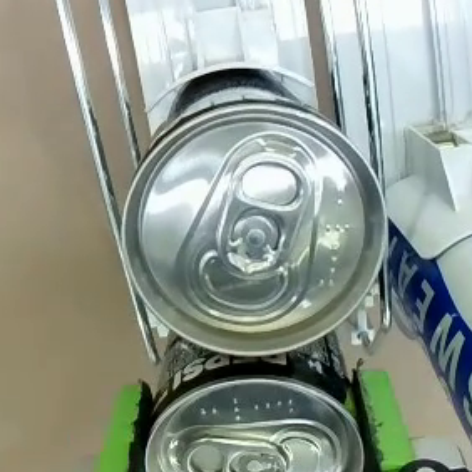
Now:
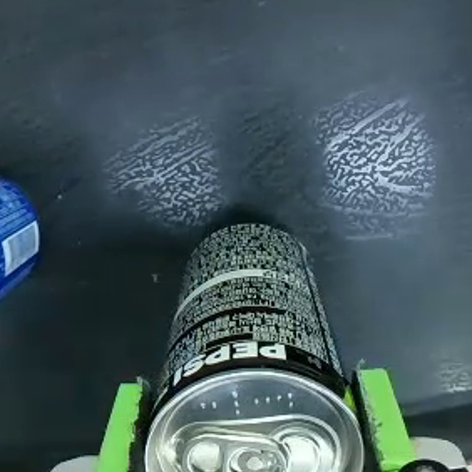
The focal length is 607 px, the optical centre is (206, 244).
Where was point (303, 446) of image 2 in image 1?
moved
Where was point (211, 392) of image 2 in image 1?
moved
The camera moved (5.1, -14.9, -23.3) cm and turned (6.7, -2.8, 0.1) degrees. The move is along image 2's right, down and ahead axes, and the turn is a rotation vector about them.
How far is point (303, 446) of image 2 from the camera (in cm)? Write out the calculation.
Match in image 1: it moved, so can't triangulate
Depth ≈ 12.6 cm
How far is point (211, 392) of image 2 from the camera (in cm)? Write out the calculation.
Match in image 1: it moved, so can't triangulate
Depth ≈ 12.8 cm
